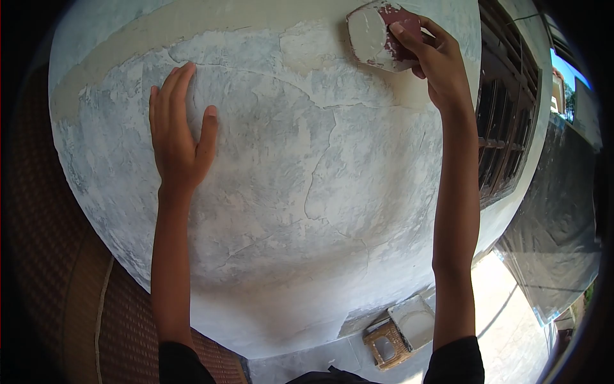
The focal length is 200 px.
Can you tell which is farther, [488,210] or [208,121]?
[488,210]

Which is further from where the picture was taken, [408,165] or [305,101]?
[408,165]

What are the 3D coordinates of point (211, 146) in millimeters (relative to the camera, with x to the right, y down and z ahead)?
(-108, -57, 199)

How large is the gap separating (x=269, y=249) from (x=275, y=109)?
262mm

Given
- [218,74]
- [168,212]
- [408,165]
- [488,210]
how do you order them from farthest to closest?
1. [488,210]
2. [408,165]
3. [168,212]
4. [218,74]

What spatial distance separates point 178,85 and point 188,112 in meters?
0.05

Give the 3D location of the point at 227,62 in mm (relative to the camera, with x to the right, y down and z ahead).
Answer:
(-93, -158, 177)

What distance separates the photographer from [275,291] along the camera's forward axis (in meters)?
0.49

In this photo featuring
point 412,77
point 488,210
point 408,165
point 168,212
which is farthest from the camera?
point 488,210

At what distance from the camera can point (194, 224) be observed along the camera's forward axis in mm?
295

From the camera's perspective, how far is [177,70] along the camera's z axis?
14.7 centimetres

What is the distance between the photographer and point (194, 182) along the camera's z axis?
0.21m

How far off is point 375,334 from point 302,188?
4.288 feet

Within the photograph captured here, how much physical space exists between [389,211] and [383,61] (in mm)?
313

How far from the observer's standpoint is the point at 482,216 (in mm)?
695

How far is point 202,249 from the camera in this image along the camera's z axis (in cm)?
33.3

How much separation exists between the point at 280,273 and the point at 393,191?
0.31 meters

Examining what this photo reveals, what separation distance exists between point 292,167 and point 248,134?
3.22 inches

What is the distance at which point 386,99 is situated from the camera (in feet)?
0.85

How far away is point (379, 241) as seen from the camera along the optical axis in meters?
0.47

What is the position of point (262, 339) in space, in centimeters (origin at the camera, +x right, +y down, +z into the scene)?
(-22.8, 73.4, 79.4)

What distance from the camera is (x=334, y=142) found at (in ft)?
0.92

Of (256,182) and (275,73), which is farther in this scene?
(256,182)
